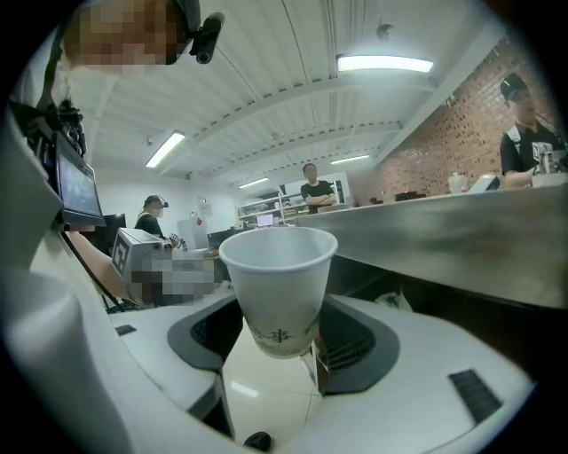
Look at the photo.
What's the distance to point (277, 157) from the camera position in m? 3.25
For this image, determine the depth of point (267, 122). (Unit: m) 2.00
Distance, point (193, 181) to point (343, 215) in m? 4.23
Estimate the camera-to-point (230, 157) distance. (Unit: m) 3.00
